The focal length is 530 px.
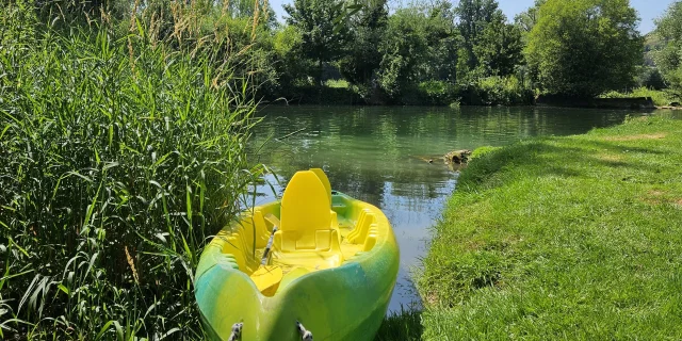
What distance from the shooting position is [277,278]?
3.42m

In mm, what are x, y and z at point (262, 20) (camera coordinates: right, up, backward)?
(-690, 1320, -4676)

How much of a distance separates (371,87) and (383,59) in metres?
2.53

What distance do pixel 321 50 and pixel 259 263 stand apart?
39649 millimetres

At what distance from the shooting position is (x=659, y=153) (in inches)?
398

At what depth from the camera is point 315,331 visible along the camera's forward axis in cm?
277

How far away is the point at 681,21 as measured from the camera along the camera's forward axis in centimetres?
4941

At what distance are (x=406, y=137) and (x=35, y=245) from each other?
16.9 m

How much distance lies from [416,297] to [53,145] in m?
3.24

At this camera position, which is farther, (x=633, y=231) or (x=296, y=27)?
(x=296, y=27)

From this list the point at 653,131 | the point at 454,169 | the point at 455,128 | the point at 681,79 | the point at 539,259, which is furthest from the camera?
the point at 681,79

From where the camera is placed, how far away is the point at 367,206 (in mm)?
5406

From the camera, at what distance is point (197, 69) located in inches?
162

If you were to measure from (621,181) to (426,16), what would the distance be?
1656 inches

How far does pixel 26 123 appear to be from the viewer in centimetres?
322

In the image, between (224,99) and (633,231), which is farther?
(633,231)

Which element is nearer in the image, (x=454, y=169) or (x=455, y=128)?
(x=454, y=169)

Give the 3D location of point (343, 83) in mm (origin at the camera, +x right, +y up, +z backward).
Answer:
(230, 7485, -45719)

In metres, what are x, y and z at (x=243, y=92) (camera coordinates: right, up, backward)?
(-0.78, 0.63, -4.27)

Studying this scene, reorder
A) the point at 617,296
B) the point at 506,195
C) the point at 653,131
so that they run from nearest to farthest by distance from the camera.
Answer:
the point at 617,296 < the point at 506,195 < the point at 653,131

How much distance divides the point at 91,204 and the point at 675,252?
14.7 feet

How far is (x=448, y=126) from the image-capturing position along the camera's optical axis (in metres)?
24.6

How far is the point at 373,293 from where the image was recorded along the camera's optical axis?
323 centimetres
